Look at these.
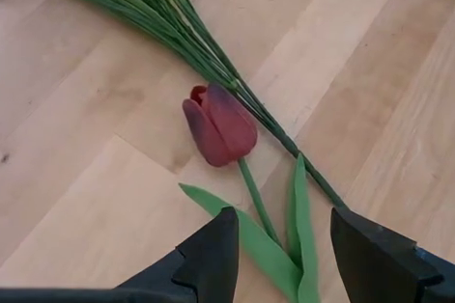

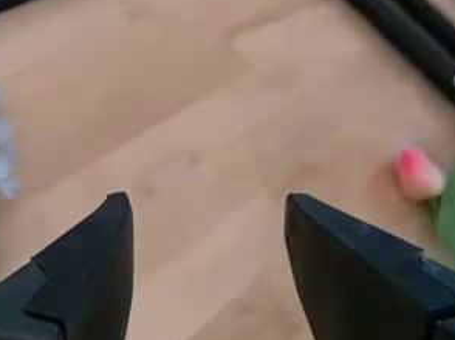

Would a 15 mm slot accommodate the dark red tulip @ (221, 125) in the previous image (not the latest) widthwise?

no

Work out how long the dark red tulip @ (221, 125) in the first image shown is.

49 mm

